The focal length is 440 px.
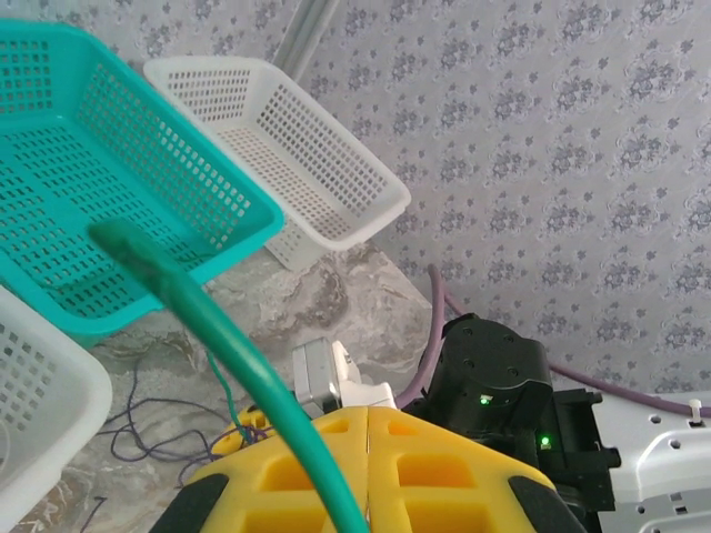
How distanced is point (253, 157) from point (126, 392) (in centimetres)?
43.2

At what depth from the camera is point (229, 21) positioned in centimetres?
65.6

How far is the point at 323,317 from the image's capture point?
0.574 metres

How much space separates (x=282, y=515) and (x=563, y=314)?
0.708m

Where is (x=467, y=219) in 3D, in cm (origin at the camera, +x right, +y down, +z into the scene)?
(17.6, -7.9, 72.4)

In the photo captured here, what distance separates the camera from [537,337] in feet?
2.361

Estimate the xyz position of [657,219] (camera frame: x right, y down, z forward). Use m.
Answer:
(0.398, -0.064, 0.580)

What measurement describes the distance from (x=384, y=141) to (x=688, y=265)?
1.602ft

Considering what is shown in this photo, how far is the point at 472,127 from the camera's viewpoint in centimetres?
67.3

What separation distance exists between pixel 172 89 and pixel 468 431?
0.567m

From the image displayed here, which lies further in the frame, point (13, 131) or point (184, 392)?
point (13, 131)

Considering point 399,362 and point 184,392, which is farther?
point 399,362

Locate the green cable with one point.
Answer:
(222,333)

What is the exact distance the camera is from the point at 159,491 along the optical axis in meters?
0.352

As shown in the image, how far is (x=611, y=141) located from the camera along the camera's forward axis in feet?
1.906

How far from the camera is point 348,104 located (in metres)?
0.778

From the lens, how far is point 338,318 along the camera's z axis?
588mm

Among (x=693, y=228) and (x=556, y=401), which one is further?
(x=693, y=228)
